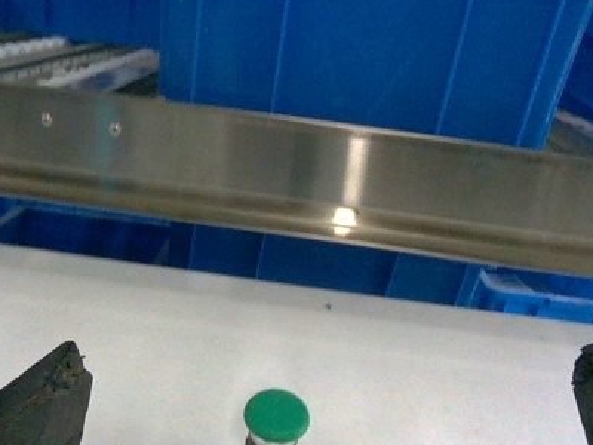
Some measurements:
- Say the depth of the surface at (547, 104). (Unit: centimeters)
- About 46.8 cm.
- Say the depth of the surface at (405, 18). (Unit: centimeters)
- About 45.3 cm.
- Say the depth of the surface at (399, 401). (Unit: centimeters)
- About 46.8 cm.
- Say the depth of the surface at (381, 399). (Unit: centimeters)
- About 46.7 cm.
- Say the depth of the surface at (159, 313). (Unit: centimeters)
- About 51.9 cm.
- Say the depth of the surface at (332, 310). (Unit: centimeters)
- About 55.2 cm.
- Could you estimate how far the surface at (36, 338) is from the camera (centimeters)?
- Looks like 47.4 cm.
